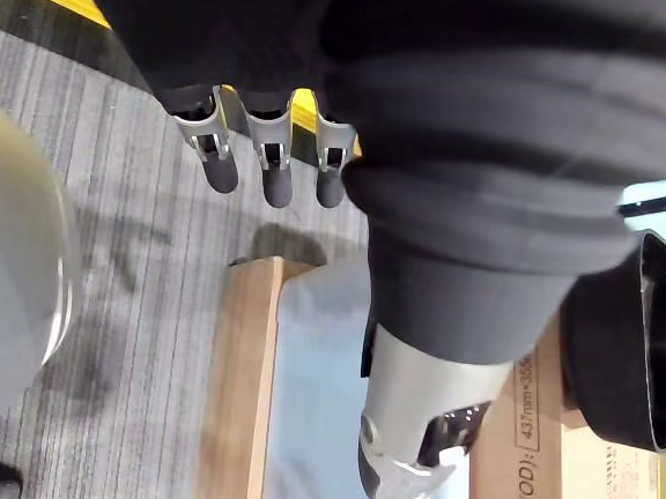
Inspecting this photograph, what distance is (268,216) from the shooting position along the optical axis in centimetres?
71.4

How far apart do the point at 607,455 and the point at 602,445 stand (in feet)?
0.04

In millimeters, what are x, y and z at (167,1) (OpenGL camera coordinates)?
(-30, 45, -65)

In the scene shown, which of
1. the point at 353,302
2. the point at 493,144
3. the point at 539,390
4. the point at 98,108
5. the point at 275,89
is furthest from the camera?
the point at 98,108

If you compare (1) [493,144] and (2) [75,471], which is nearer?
(1) [493,144]

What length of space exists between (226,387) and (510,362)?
615mm

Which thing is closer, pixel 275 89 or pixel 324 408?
pixel 275 89

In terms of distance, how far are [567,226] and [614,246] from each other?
0.043 ft

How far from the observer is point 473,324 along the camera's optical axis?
0.07 m

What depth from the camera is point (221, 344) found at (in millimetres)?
625

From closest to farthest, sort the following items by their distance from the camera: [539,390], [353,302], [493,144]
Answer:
[493,144] < [539,390] < [353,302]

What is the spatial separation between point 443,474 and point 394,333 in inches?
2.26

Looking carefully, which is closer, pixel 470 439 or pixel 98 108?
pixel 470 439

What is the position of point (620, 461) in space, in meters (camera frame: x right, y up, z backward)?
(0.222, -0.164, -0.261)

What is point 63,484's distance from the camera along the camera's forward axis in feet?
1.58

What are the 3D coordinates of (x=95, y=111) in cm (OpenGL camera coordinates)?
(-36.3, 21.1, -55.1)

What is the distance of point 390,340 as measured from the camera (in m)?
0.09

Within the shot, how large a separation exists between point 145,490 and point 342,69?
0.68m

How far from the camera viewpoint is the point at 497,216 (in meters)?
0.06

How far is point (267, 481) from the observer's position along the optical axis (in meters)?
0.49

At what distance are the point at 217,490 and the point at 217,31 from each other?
68.9 cm

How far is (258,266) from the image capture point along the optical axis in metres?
0.61

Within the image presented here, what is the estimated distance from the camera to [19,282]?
0.600 feet
